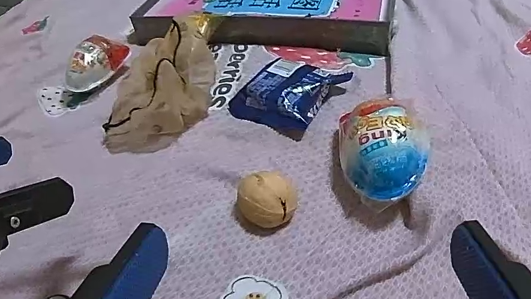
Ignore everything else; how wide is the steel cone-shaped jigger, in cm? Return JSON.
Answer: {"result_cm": null}
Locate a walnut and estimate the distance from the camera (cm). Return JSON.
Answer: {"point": [266, 200], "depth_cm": 19.3}
